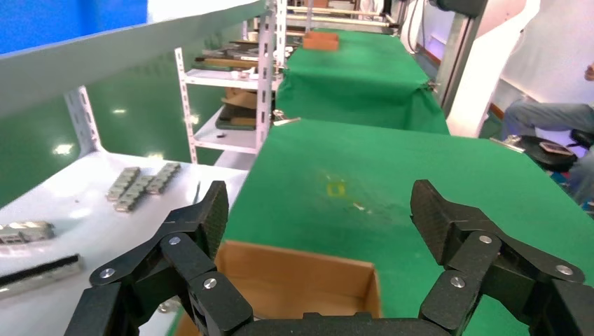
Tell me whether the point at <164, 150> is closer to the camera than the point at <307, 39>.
No

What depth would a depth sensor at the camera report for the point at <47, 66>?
15 centimeters

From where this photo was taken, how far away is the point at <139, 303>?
10 centimeters

